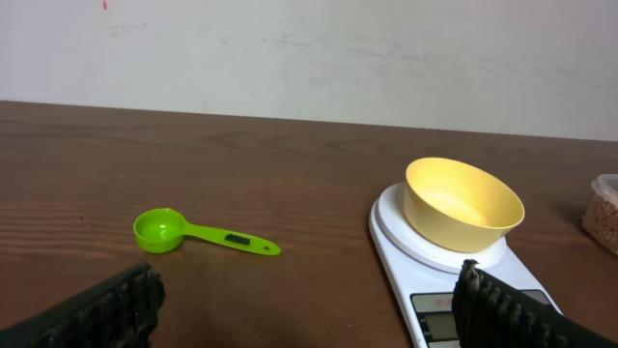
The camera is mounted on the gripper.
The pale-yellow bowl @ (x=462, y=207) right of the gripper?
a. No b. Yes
b. Yes
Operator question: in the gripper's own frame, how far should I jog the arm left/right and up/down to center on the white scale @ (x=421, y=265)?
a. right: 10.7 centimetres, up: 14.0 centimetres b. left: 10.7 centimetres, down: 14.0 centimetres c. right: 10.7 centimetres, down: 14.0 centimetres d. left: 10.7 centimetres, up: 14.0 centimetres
c. right: 10.7 centimetres, down: 14.0 centimetres
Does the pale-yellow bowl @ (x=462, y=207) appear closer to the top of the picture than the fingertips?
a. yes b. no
a. yes
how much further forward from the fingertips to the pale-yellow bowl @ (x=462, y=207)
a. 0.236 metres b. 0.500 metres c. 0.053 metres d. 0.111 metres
a. 0.236 metres
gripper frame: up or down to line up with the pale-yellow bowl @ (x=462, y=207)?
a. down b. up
a. down
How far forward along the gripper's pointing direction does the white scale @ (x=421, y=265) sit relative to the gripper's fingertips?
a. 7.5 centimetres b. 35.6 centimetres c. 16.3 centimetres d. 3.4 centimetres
c. 16.3 centimetres
